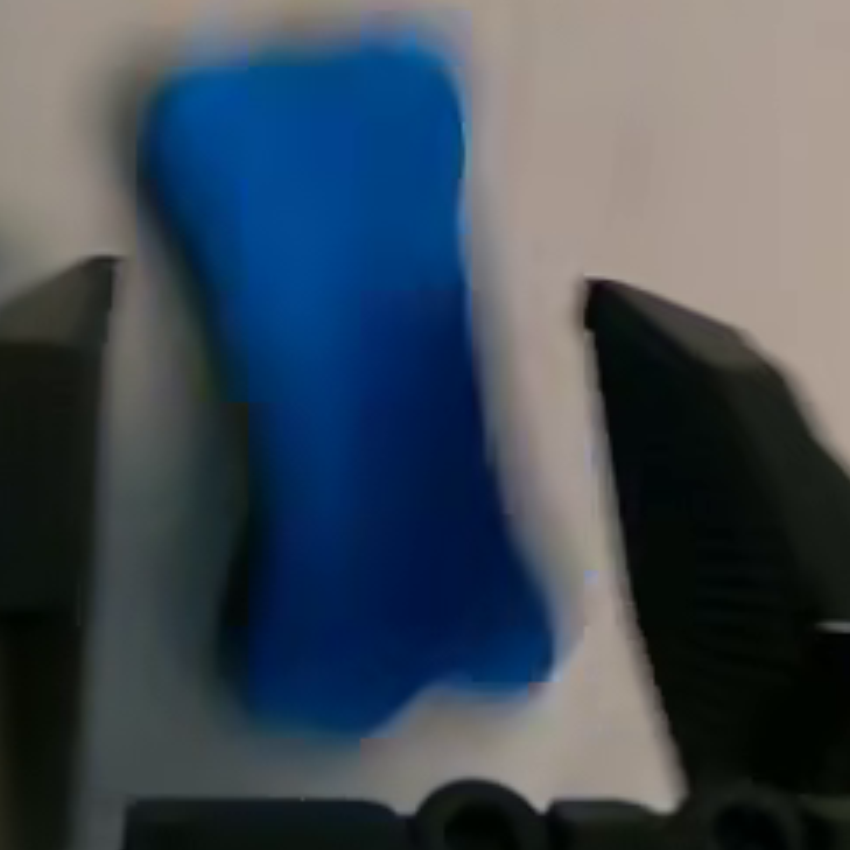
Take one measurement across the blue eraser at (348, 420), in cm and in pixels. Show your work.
Physical size ~ 7.9 cm
Edge pixels: (285, 44), (397, 710)
Apparent size = sqrt((397 - 285)**2 + (710 - 44)**2) = 675 px
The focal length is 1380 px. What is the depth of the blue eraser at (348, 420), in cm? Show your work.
Depth = focal length * physical size / apparent size = 1380 * 7.9 / 675 = 16.2 cm
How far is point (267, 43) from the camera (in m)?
0.168
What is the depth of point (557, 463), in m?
0.173
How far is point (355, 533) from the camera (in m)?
0.159
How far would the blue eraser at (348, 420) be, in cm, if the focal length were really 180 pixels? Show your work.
Depth = focal length * physical size / apparent size = 180 * 7.9 / 675 = 2.1 cm
